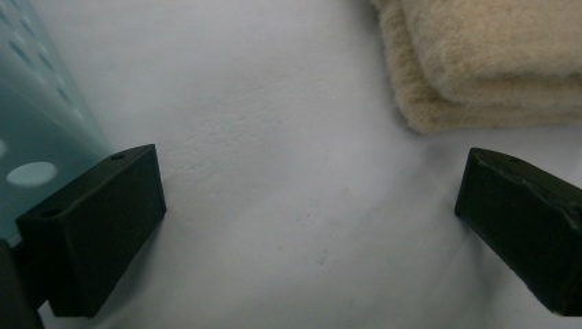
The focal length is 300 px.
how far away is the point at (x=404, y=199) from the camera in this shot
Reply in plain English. The point at (x=404, y=199) has a depth from the camera of 0.099 m.
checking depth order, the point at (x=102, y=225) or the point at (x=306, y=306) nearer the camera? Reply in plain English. The point at (x=102, y=225) and the point at (x=306, y=306) differ in depth, and the closer of them is the point at (x=102, y=225).
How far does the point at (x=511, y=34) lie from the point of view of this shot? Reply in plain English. Looking through the camera, the point at (x=511, y=34) is about 0.084 m away.
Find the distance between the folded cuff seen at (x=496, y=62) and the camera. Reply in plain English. From where the picture was taken, the folded cuff seen at (x=496, y=62) is about 0.082 m away.
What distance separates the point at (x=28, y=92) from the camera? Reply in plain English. The point at (x=28, y=92) lies at roughly 0.061 m from the camera.
